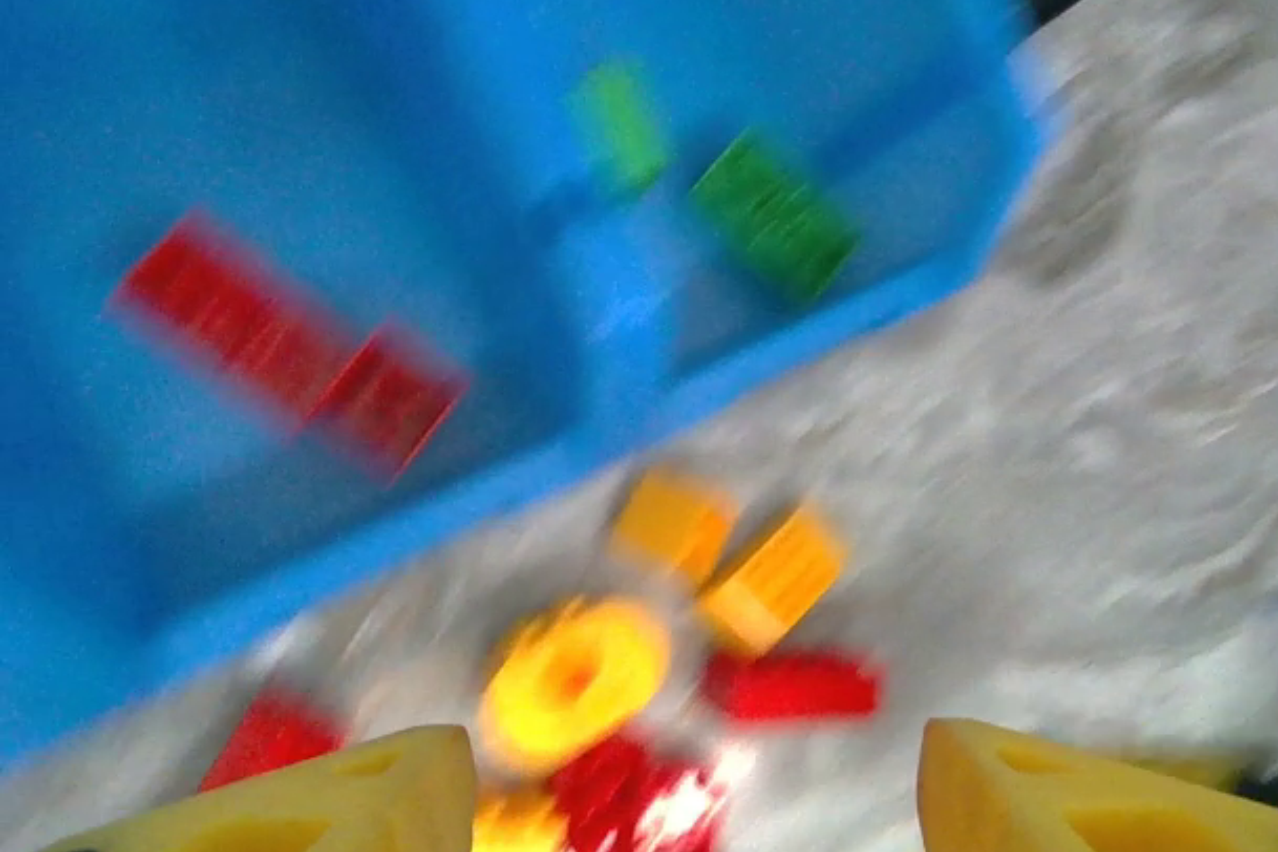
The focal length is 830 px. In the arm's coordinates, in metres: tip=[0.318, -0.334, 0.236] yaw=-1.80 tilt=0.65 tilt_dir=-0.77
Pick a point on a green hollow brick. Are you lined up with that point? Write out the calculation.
Green hollow brick: pixel (777, 221)
Going straight down, the gripper lands at: (476, 613)
Error right in the image ≈ 0.108 m
Error up in the image ≈ 0.149 m
Image right, in the arm's axes = (cos(yaw), sin(yaw)) = (cos(-1.80), sin(-1.80)) = (-0.227, -0.974)
Image up, in the arm's axes = (-sin(yaw), cos(yaw)) = (0.974, -0.227)
Move = error right · image right + error up · image up = 0.108 · (-0.227, -0.974) + 0.149 · (0.974, -0.227) = (0.121, -0.139) m
New position = tip + move = (0.318, -0.334) + (0.121, -0.139) = (0.439, -0.473) m
Length of the move = √(0.121² + (-0.139)²) = 0.184 m
Lined up (within 0.02 m)? 0.184 ≥ 0.02, so no
